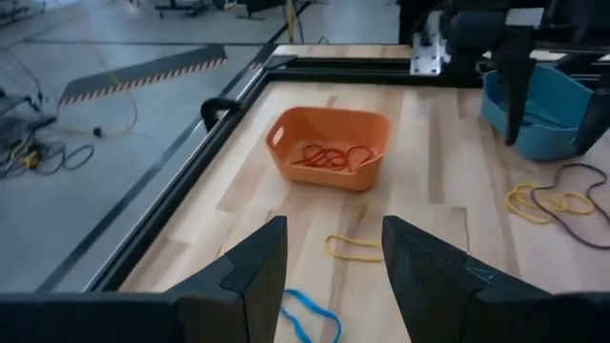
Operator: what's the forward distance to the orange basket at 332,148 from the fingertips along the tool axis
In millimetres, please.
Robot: 347 millimetres
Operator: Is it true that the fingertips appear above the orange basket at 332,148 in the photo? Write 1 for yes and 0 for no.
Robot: 0
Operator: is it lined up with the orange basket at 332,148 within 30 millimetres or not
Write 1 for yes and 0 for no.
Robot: 0
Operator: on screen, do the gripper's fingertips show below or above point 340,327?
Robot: above
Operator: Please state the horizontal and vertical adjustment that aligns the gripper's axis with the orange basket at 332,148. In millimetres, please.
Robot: 25 millimetres to the right; 64 millimetres down
